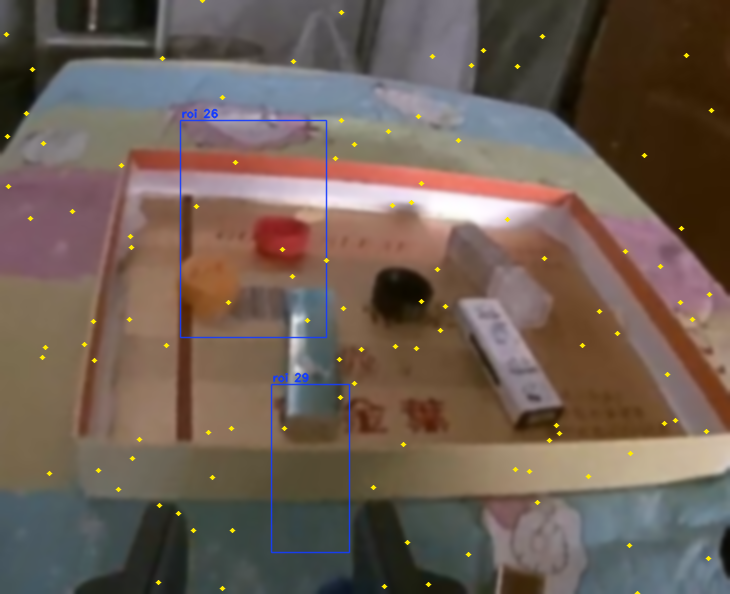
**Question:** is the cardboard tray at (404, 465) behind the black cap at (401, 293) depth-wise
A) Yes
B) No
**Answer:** B

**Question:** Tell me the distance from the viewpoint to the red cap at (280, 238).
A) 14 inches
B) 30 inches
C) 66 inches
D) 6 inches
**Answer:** A

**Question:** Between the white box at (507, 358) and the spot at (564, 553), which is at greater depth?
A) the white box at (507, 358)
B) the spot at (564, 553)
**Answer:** A

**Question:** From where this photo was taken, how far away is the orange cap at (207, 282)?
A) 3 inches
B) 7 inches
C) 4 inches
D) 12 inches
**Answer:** D

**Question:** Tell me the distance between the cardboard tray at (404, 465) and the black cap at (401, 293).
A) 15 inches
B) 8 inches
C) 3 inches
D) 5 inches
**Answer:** D

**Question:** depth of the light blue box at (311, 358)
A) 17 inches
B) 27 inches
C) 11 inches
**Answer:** C

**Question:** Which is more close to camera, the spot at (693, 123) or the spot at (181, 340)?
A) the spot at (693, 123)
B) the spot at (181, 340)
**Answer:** B

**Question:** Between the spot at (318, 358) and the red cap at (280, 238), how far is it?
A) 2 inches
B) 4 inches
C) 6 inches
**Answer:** B

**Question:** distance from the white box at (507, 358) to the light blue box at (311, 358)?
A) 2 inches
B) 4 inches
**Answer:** B

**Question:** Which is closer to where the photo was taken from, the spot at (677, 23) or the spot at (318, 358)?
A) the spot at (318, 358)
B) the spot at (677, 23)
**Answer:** A

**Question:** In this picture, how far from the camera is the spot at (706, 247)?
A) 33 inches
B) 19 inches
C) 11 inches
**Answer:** A

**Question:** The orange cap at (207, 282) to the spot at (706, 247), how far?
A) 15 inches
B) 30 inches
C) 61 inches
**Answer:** B

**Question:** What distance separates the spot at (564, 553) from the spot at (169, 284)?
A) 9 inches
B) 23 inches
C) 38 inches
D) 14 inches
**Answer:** A

